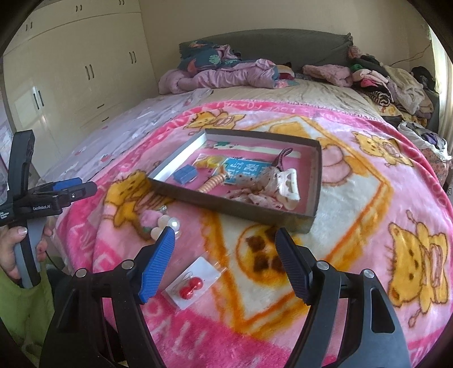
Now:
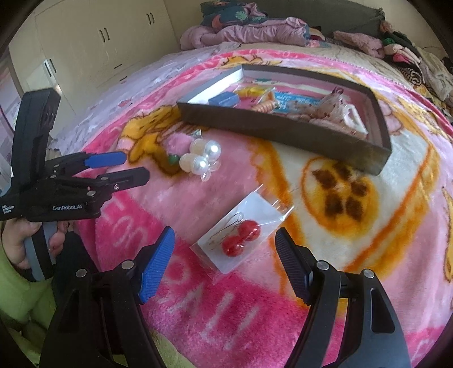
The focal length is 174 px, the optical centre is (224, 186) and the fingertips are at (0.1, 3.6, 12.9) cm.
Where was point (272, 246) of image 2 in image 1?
[214, 292]
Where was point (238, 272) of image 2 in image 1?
[192, 308]
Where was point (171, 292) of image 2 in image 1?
[151, 321]
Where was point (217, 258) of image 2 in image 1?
[177, 300]
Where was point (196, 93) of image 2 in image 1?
[164, 166]
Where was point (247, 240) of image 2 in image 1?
[194, 289]
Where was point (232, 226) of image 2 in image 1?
[185, 281]
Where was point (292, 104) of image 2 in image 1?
[238, 177]
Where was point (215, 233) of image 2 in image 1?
[175, 284]
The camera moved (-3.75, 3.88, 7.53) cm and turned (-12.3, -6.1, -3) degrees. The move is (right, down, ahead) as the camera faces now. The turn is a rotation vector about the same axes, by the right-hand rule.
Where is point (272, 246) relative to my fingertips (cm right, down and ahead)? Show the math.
In image 1: (214, 292)
Lens distortion: too large to triangulate
Depth ≈ 13.6 cm
Right of the camera ≈ 4.0 cm
Down from the camera ≈ 5.0 cm
Offset = (right, down, depth) - fingertips = (4.0, 5.0, 13.6) - (0.1, 3.6, 12.9) = (3.9, 1.4, 0.7) cm
Between the fingers? maybe
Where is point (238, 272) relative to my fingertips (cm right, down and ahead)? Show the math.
In image 1: (192, 308)
Lens distortion: too large to triangulate
Depth ≈ 12.9 cm
Right of the camera ≈ 1.1 cm
Down from the camera ≈ 7.0 cm
Offset = (right, down, depth) - fingertips = (1.1, 7.0, 12.9) - (0.1, 3.6, 12.9) = (1.0, 3.4, 0.0) cm
Between the fingers? no
